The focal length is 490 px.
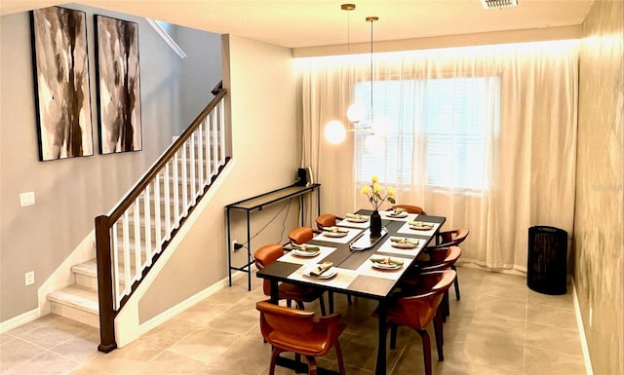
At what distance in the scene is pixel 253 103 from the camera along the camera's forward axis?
5.66 meters

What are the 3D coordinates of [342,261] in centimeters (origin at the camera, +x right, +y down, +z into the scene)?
(23, 56, 370)

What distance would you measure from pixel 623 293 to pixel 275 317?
1881 mm

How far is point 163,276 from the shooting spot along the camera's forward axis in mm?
4402

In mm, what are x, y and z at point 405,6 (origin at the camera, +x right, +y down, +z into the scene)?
(750, -1460, 3906)

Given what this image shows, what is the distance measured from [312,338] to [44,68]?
347 centimetres

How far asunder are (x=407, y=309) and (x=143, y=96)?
401cm

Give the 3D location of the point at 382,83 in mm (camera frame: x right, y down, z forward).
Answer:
(885, -1306, 6074)

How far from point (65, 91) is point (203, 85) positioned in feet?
6.99

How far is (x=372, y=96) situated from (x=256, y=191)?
1.89 metres

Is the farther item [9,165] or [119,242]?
[119,242]

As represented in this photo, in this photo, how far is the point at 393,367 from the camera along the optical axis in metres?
3.56

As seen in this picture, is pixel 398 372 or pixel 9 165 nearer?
pixel 398 372

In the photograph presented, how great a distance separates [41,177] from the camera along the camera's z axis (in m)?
4.52

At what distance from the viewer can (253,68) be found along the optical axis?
5590mm

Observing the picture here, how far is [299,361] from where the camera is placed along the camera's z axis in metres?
3.52

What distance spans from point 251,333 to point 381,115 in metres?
3.26

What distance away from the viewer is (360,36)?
555cm

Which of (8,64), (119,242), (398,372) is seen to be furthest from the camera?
(119,242)

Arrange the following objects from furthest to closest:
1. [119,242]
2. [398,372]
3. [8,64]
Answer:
1. [119,242]
2. [8,64]
3. [398,372]

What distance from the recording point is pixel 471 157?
5660mm

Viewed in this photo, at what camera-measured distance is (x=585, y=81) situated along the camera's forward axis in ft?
14.5
